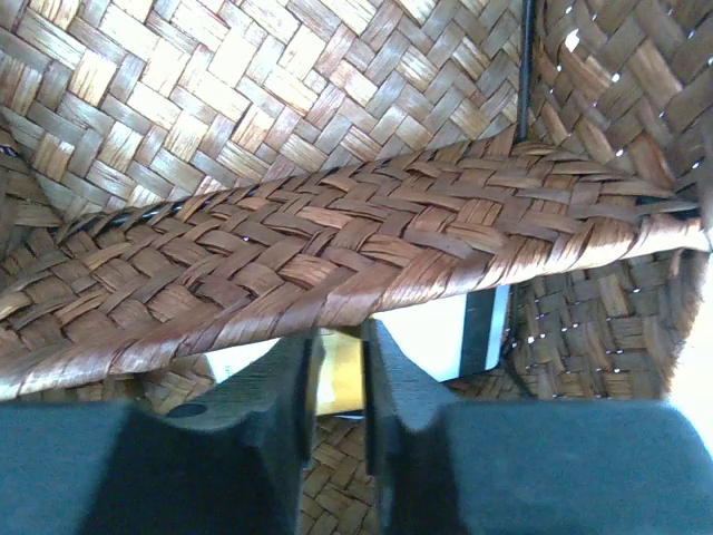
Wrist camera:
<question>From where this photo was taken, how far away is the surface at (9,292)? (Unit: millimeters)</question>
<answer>Approximately 109 millimeters.</answer>
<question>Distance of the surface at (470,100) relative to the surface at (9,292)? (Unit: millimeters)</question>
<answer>154 millimeters or so.</answer>
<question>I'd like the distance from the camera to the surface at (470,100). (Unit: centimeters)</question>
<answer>Estimated at 15.9 centimeters.</answer>
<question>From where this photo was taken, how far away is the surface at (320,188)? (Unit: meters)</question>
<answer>Looks like 0.143 meters.</answer>
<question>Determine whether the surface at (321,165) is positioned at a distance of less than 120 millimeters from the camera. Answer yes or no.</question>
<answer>No.</answer>
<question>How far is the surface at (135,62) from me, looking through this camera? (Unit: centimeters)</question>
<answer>Estimated at 13.4 centimeters.</answer>
